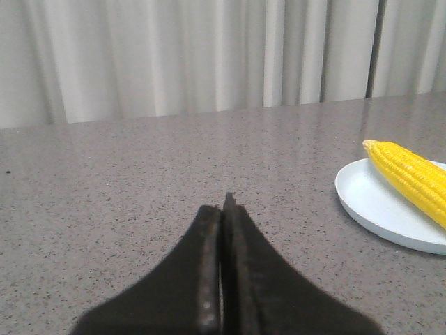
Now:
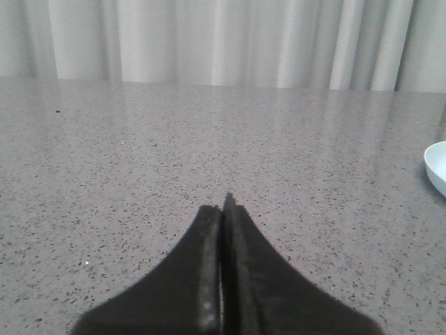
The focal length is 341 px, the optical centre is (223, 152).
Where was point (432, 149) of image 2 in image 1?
[342, 171]
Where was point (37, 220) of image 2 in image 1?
[16, 302]
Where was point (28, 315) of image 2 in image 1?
out of view
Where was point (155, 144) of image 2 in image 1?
[110, 197]
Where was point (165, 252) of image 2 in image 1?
hidden
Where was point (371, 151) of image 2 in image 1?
[298, 175]
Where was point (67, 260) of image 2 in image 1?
out of view
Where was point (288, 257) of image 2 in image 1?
hidden
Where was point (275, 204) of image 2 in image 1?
hidden
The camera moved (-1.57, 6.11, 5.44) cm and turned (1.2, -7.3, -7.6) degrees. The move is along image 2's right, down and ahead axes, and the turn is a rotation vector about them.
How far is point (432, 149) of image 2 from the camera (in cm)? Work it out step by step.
In image 1: (342, 171)
Lens distortion: small
Without the rotation = (342, 171) rotated by (-1.2, 7.3, 7.6) degrees = (389, 199)
Shift in y = 199 - 149 = 50 px
Pixels from centre = 199 - 152 = 47 px
Depth = (focal length * move down - pixels from centre * move ahead) / shift = (341 * 6.11 - 47 * 5.44) / 50 = (2083.51 - 255.68) / 50 = 1827.83 / 50 = 36.6 cm
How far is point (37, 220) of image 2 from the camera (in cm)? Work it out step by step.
In image 1: (16, 302)
Lens distortion: small
Without the rotation = (16, 302) rotated by (-1.2, 7.3, 7.6) degrees = (53, 276)
Shift in y = 276 - 220 = 56 px
Pixels from centre = 276 - 152 = 124 px
Depth = (focal length * move down - pixels from centre * move ahead) / shift = (341 * 6.11 - 124 * 5.44) / 56 = (2083.51 - 674.56) / 56 = 1408.95 / 56 = 25.2 cm
